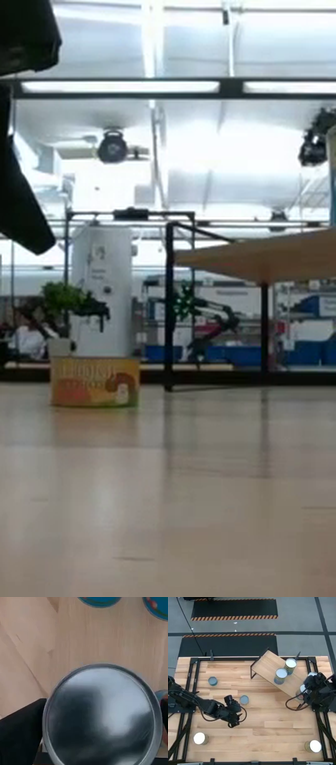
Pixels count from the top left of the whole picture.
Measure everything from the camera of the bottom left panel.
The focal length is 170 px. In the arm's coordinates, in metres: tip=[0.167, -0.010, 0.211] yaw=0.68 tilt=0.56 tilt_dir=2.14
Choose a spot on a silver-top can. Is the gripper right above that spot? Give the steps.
Silver-top can: pixel (101, 717)
Going straight down, the gripper lands at: (107, 704)
Error right in the picture ≈ -0.006 m
Error up in the picture ≈ -0.007 m
Picture right, in the arm's axes = (cos(yaw), sin(yaw)) = (cos(0.68), sin(0.68)) = (0.778, 0.629)
Picture up, in the arm's axes = (-sin(yaw), cos(yaw)) = (-0.629, 0.778)
Move = error right × picture right + error up × picture up = -0.006 × (0.778, 0.629) + (-0.007) × (-0.629, 0.778) = (0.000, -0.009) m
New position = tip + move = (0.167, -0.010) + (0.000, -0.009) = (0.167, -0.019) m
Length of the move = √(0.000² + (-0.009)²) = 0.009 m
Lined up (within 0.02 m)? 0.009 < 0.02, so yes
